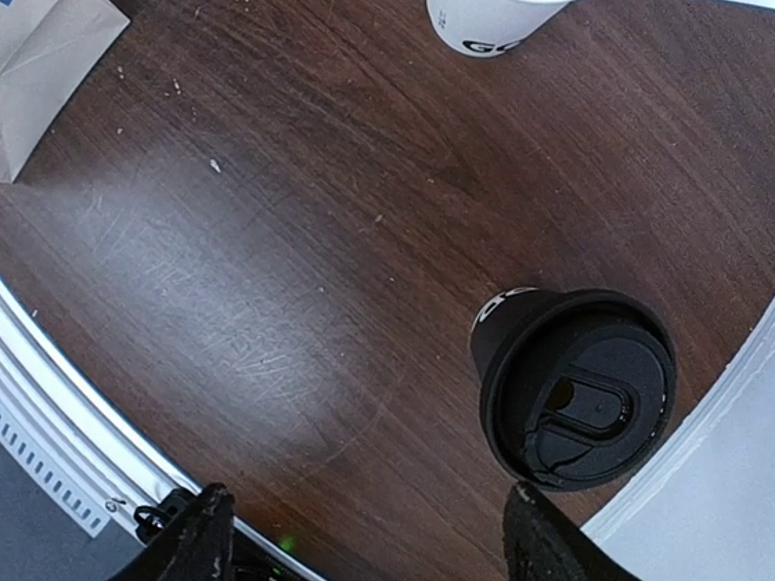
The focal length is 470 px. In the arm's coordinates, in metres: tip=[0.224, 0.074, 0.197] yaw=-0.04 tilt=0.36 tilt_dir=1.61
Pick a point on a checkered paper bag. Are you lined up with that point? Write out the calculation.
Checkered paper bag: pixel (11, 28)
Going straight down, the gripper lands at: (377, 333)
Offset right in the image ≈ -0.188 m
Offset up in the image ≈ 0.179 m
Image right, in the arm's axes = (cos(yaw), sin(yaw)) = (cos(-0.04), sin(-0.04)) = (0.999, -0.040)
Image up, in the arm's axes = (-sin(yaw), cos(yaw)) = (0.040, 0.999)
Move = offset right · image right + offset up · image up = -0.188 · (0.999, -0.040) + 0.179 · (0.040, 0.999) = (-0.181, 0.186) m
Goal = tip + move = (0.224, 0.074) + (-0.181, 0.186) = (0.043, 0.260) m
Distance to move = √((-0.181)² + 0.186²) = 0.260 m
Lined up (within 0.02 m)? 0.260 ≥ 0.02, so no
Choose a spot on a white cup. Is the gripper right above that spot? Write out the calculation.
White cup: pixel (482, 18)
Going straight down, the gripper lands at: (377, 333)
Offset right in the image ≈ 0.055 m
Offset up in the image ≈ 0.160 m
Image right, in the arm's axes = (cos(yaw), sin(yaw)) = (cos(-0.04), sin(-0.04)) = (0.999, -0.040)
Image up, in the arm's axes = (-sin(yaw), cos(yaw)) = (0.040, 0.999)
Move = offset right · image right + offset up · image up = 0.055 · (0.999, -0.040) + 0.160 · (0.040, 0.999) = (0.061, 0.158) m
Goal = tip + move = (0.224, 0.074) + (0.061, 0.158) = (0.285, 0.232) m
Distance to move = √(0.061² + 0.158²) = 0.169 m
Lined up (within 0.02 m)? 0.169 ≥ 0.02, so no
